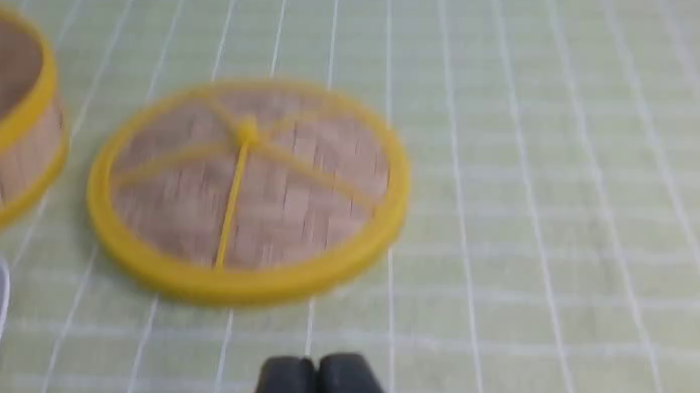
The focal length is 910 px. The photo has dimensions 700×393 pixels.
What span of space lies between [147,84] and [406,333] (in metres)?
0.334

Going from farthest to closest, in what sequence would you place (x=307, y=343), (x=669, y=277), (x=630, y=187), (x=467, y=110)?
(x=467, y=110)
(x=630, y=187)
(x=669, y=277)
(x=307, y=343)

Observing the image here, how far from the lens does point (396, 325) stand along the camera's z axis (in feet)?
1.806

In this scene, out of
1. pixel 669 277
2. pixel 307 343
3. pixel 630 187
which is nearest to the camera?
pixel 307 343

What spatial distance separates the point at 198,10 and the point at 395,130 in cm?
25.7

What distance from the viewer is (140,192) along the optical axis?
23.77 inches

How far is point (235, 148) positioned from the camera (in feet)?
2.023

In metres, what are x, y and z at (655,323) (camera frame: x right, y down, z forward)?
(0.179, 0.075, 0.556)

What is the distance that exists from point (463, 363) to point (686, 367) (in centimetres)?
12.3

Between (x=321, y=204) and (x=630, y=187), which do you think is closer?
(x=321, y=204)

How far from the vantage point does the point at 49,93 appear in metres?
0.624

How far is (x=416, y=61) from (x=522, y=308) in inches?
11.35

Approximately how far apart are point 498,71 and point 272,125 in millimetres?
226

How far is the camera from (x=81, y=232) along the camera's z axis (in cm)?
60.7

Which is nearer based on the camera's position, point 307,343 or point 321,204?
point 307,343

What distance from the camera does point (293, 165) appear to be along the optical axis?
0.612 meters

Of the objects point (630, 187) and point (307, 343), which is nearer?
point (307, 343)

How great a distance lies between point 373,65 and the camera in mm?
775

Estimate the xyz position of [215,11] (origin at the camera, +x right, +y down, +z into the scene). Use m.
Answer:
(-0.126, -0.174, 0.845)

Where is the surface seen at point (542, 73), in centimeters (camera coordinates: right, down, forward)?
(15.8, -10.1, 76.6)

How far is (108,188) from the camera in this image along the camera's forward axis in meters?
0.614

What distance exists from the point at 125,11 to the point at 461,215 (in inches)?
15.93

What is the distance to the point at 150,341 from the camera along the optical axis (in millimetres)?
535
